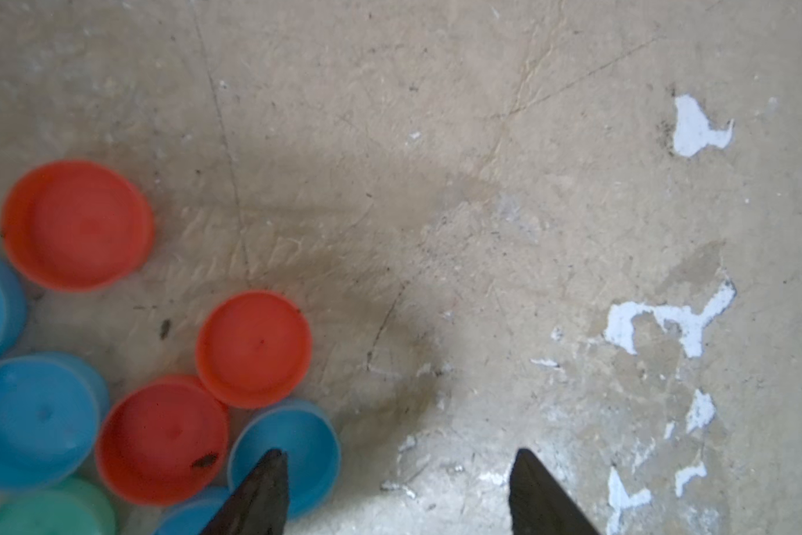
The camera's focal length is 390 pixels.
Input: Looking at this frame, how far are the fingertips from the small round blue plastic cap located at <25, 416> in mm?
Output: 84mm
